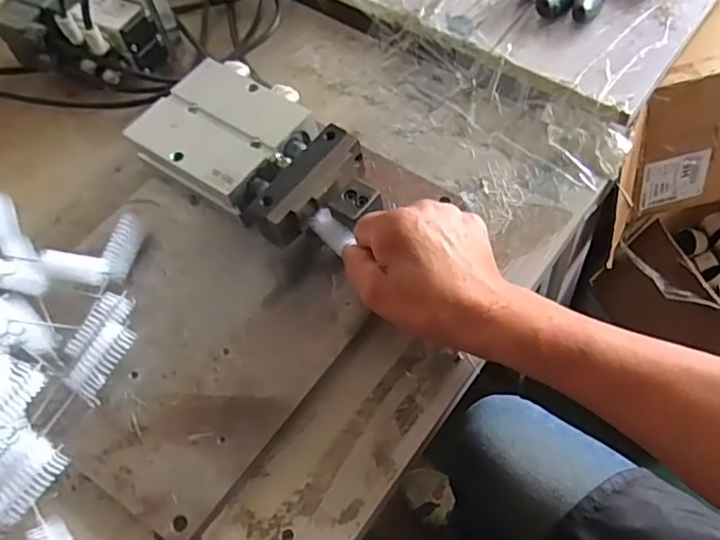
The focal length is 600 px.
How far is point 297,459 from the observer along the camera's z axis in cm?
39.7

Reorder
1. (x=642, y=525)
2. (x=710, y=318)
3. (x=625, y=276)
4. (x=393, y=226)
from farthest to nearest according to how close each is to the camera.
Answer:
(x=625, y=276) > (x=710, y=318) > (x=642, y=525) > (x=393, y=226)

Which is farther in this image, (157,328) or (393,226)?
(157,328)

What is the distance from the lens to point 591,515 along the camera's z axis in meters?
0.453

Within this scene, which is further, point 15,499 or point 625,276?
point 625,276

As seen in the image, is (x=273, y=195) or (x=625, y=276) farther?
(x=625, y=276)

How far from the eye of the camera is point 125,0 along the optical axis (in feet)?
1.909

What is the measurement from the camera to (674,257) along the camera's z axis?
833 millimetres

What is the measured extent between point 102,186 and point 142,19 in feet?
0.483

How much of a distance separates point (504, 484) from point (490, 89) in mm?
350

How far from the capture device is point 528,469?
0.488m

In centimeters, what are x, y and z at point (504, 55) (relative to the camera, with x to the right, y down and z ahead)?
(13.1, -18.9, 54.0)

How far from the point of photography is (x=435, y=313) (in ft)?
1.186

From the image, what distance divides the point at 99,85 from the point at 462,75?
1.089 feet

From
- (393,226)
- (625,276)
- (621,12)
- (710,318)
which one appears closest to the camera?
(393,226)

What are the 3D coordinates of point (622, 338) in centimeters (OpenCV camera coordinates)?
(15.6, 4.0, 33.3)

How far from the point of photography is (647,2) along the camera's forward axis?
554 mm

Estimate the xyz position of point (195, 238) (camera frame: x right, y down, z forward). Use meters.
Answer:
(-0.123, -0.021, 0.499)

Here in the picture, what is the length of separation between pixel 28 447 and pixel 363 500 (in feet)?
0.690

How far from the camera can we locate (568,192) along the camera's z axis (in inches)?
18.70

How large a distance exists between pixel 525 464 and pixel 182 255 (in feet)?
1.083

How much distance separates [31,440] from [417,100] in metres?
0.393

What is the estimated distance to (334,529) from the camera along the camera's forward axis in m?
0.369
